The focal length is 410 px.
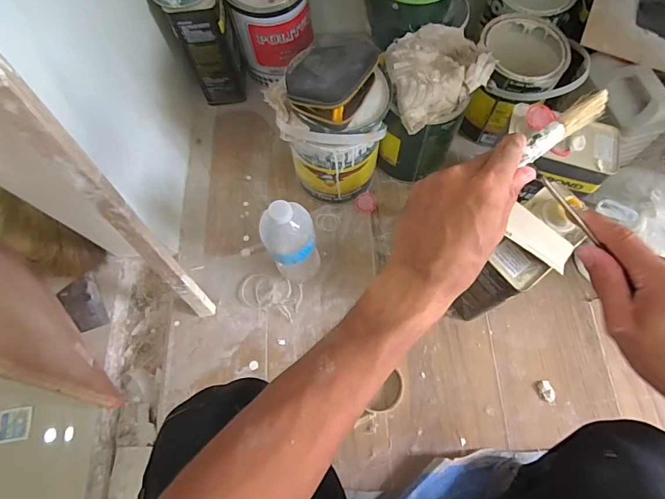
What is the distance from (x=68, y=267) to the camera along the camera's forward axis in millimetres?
820

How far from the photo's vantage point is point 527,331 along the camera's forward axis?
73.3 centimetres

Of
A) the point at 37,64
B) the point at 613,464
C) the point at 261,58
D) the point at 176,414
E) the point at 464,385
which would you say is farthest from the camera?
the point at 261,58

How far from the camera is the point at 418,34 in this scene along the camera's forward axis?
0.706m

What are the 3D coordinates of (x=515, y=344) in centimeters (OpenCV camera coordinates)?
(33.2, 17.0, 72.7)

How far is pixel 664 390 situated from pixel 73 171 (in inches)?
21.64

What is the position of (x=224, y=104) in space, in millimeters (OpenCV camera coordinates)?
(-239, -326, 929)

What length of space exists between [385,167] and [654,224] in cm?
48.5

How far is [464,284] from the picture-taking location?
0.294 metres

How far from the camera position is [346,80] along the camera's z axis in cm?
56.2

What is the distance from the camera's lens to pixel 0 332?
0.464 metres

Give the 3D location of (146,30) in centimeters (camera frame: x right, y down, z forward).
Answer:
(-31.4, -37.4, 71.3)

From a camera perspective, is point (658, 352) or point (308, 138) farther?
point (308, 138)

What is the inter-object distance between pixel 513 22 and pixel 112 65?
69.2 centimetres

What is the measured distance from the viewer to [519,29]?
0.744 m

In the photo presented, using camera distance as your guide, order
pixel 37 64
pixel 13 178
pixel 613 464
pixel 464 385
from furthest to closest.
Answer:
1. pixel 464 385
2. pixel 13 178
3. pixel 37 64
4. pixel 613 464

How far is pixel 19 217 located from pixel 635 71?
1.134 metres

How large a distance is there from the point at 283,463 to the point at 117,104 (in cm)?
56.6

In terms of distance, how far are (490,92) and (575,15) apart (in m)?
0.252

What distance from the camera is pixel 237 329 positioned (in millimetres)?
759

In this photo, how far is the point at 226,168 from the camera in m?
0.869

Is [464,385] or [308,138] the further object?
[464,385]
